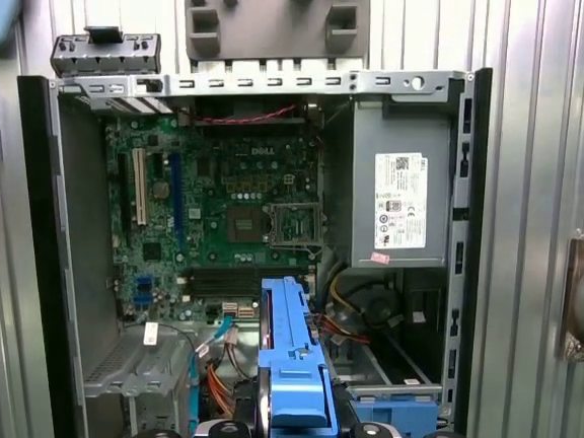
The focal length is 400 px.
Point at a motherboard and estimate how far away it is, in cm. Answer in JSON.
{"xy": [217, 212], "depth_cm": 46.9}
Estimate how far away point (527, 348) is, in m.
0.514
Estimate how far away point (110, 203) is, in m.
0.468
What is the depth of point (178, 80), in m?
0.300
